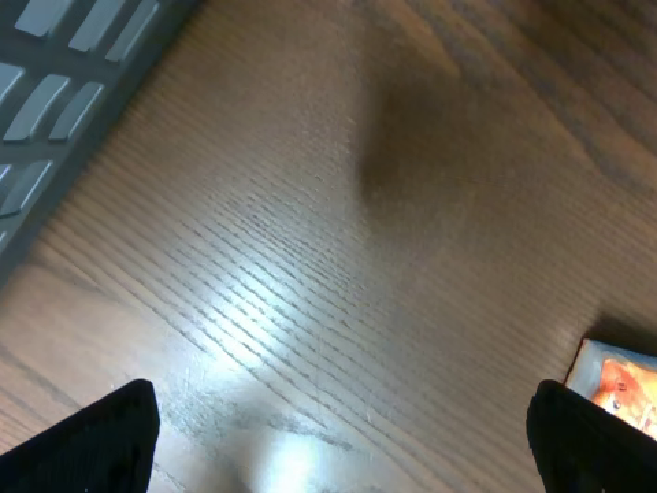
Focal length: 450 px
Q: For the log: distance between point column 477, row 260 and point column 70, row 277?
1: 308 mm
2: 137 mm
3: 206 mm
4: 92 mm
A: 3
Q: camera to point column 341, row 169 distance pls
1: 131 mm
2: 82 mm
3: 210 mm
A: 3
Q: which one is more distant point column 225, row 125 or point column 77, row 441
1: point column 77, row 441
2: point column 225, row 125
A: 2
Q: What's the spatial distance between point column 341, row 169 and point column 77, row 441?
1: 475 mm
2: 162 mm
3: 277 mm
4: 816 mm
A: 2
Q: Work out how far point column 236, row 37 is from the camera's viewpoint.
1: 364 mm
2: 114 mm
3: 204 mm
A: 3
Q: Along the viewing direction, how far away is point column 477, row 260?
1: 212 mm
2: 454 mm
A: 1
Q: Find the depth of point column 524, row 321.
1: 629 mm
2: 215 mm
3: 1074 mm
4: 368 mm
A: 2
